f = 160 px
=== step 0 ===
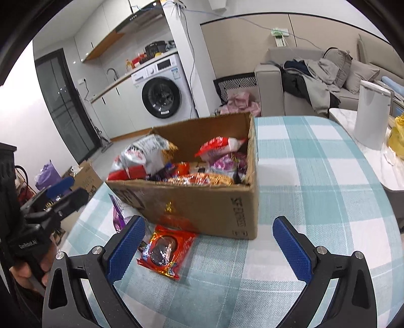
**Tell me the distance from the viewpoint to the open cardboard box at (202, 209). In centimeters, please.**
around 15.1 cm

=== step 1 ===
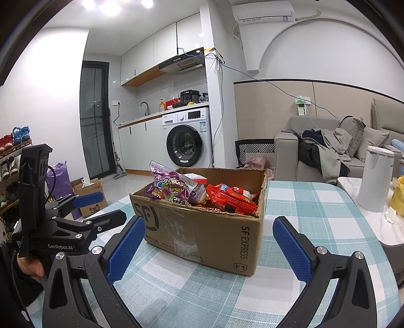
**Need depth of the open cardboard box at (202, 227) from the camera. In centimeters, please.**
around 17.1 cm

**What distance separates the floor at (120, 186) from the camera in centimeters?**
around 200.1 cm

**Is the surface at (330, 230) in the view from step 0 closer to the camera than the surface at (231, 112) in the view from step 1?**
yes

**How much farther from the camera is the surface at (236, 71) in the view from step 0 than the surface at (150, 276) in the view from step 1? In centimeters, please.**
136.4 cm

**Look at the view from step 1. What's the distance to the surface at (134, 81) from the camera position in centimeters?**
around 217.5 cm

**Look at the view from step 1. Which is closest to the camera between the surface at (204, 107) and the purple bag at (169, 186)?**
the purple bag at (169, 186)

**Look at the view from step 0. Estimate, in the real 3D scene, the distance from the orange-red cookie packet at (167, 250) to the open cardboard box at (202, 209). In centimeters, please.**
around 7.4 cm

